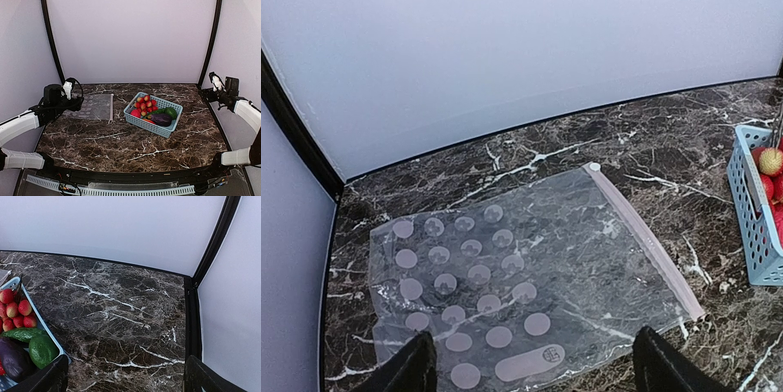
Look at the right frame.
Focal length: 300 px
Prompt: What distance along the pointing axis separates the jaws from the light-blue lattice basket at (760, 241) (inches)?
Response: The along-axis distance from the fingertips to the light-blue lattice basket at (760, 241) works out to 5.9 in.

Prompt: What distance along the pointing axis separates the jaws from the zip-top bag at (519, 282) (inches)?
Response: The along-axis distance from the fingertips to the zip-top bag at (519, 282) works out to 7.4 in.

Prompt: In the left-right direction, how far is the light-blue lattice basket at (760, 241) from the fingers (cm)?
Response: Centering the tool tip on the light-blue lattice basket at (760, 241) calls for a sideways translation of 25.4 cm to the right.

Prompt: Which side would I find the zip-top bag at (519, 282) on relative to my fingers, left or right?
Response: To line up with the zip-top bag at (519, 282), the gripper must shift left.

